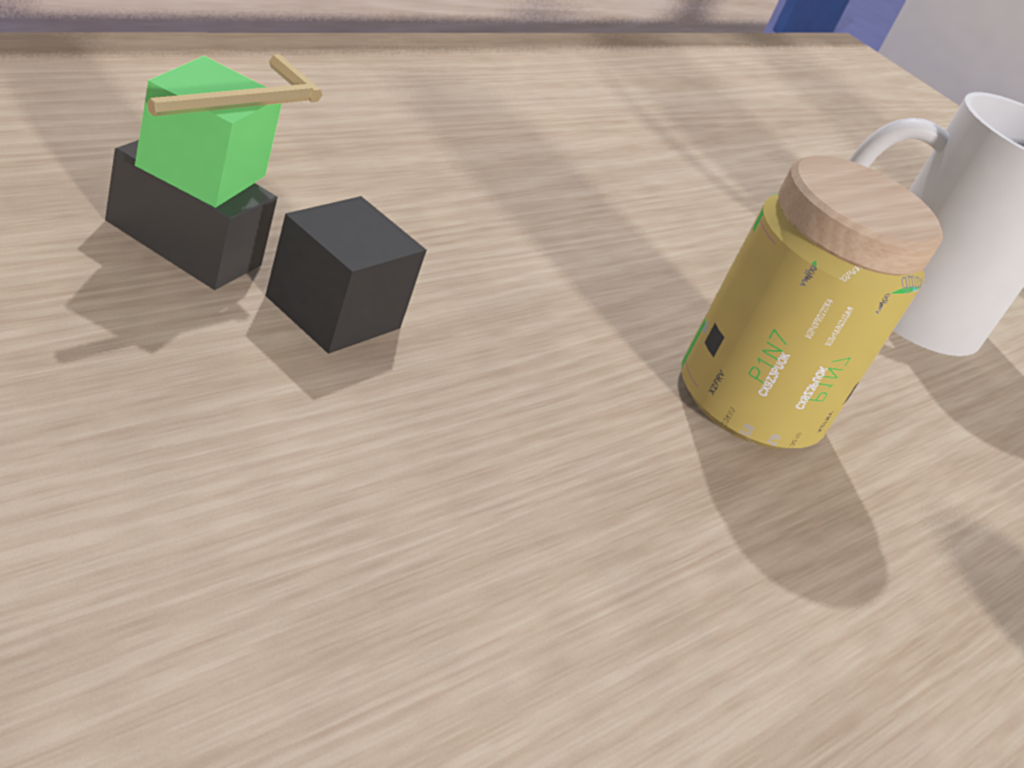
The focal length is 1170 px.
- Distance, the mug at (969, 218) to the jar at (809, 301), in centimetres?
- They're about 17.1 centimetres apart.
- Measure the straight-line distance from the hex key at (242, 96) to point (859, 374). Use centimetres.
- About 25.6 centimetres, straight-line.
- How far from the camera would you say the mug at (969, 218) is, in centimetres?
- It's roughly 55.7 centimetres from the lens.
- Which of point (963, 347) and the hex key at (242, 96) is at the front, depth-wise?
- The hex key at (242, 96) is closest.
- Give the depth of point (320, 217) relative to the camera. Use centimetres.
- 43.3 centimetres, roughly.
